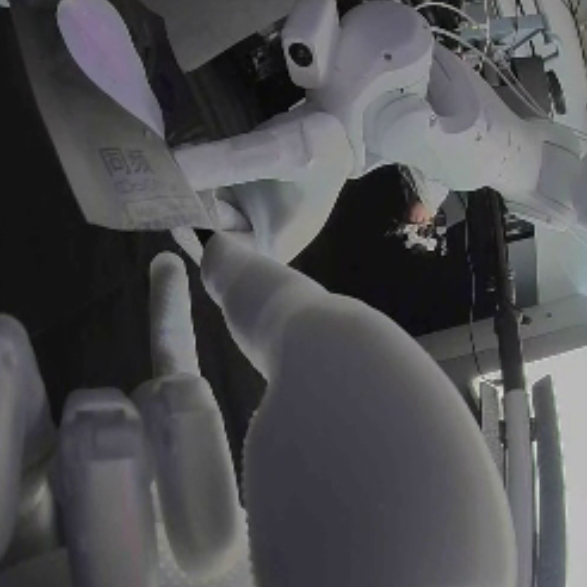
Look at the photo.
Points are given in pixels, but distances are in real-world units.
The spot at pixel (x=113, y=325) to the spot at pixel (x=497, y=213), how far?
91.6 cm.
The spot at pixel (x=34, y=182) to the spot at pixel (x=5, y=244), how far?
14.8 cm.
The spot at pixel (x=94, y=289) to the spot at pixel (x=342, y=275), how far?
260.0 cm.
